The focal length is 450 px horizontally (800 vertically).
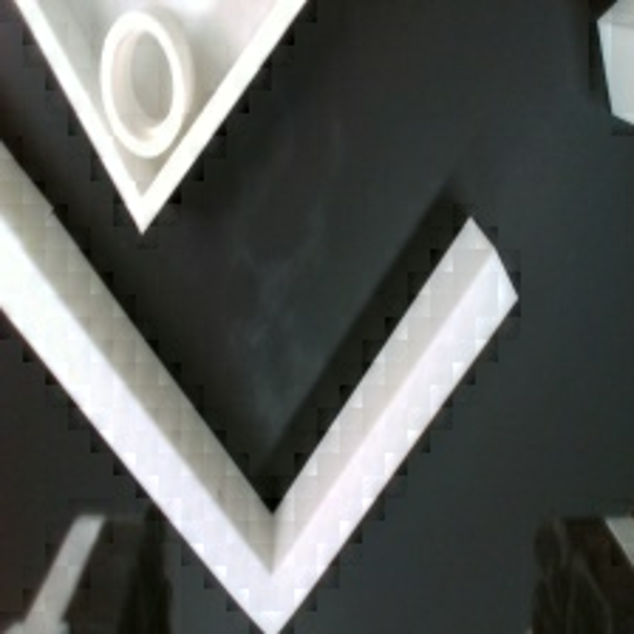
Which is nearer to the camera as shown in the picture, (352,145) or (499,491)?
(352,145)

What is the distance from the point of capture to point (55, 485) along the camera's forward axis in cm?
25.3

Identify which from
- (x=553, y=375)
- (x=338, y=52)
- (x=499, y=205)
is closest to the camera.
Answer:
(x=338, y=52)

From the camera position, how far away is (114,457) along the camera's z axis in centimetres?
25.2

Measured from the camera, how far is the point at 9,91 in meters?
0.21

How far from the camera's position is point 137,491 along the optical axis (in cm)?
25.8

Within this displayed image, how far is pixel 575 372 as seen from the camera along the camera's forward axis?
10.56 inches

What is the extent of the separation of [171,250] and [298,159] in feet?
0.23

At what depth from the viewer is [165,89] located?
0.21m

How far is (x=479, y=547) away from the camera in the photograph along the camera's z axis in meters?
0.29

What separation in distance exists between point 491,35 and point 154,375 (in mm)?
195

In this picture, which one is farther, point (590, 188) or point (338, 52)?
point (590, 188)

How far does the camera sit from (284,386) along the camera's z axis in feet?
0.83

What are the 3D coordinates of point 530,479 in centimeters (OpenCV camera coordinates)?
(13.2, 6.0, 28.3)

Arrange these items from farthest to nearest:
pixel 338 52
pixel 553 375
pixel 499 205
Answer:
1. pixel 553 375
2. pixel 499 205
3. pixel 338 52

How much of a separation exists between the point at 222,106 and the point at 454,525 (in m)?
0.20

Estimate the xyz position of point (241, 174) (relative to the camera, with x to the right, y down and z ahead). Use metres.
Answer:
(-0.040, -0.039, 0.224)

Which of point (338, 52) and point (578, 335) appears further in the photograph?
point (578, 335)

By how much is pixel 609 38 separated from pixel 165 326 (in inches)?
9.36

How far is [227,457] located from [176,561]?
0.174 ft

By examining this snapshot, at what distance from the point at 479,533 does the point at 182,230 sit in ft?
0.69

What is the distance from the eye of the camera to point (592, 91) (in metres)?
0.23

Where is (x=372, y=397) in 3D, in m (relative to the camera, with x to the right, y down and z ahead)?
(0.027, 0.026, 0.241)
